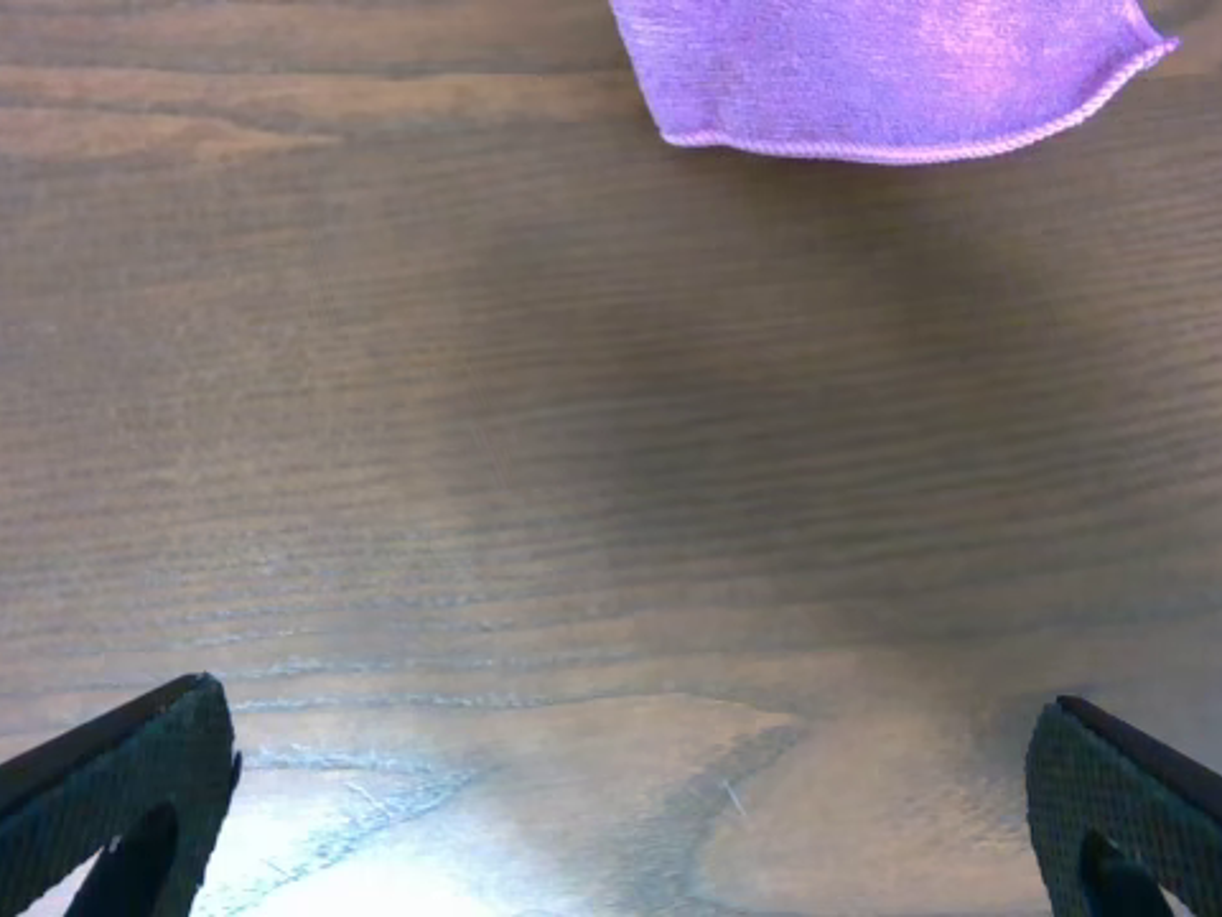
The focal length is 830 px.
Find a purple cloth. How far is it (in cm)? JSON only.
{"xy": [869, 80], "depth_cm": 23.5}
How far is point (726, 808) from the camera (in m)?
0.208
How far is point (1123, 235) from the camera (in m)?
0.249
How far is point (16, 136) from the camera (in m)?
0.238
